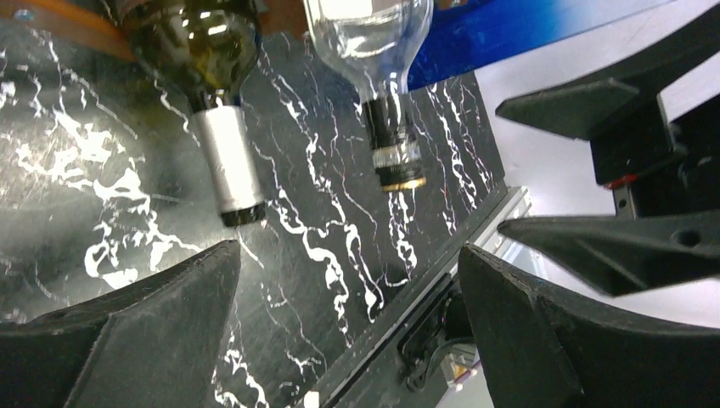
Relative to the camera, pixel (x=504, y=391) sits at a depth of 10 cm.
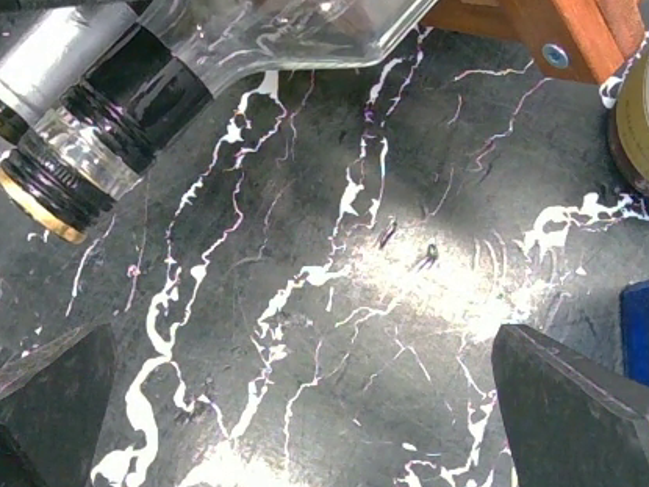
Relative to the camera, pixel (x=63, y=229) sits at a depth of 17 cm.
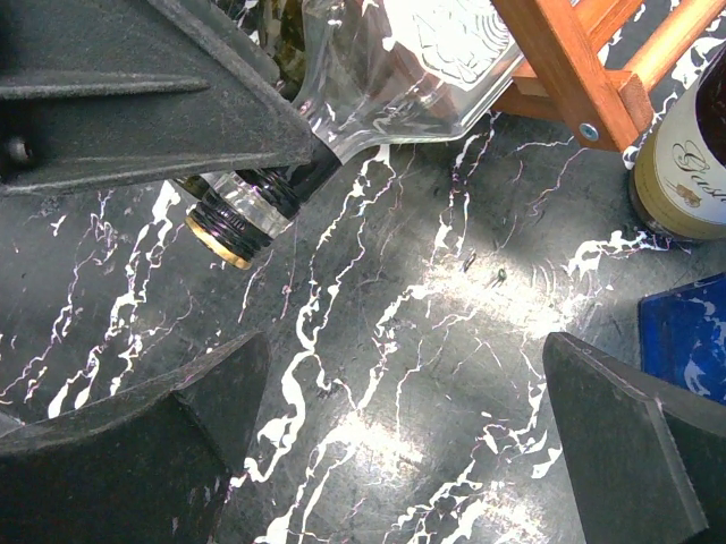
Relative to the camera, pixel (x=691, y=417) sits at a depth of 7 cm.
